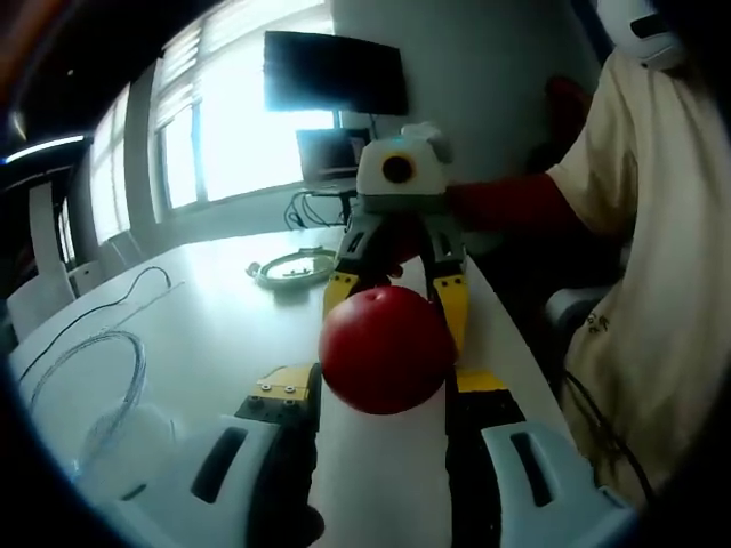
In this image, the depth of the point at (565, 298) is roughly 13.1 inches.
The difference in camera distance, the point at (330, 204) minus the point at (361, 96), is 15.3 inches.
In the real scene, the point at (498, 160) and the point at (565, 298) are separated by 35.7 inches, point to point.
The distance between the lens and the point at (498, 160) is 39.2 inches.
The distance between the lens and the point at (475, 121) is 36.8 inches.
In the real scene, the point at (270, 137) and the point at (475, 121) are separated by 44.6 inches, point to point.
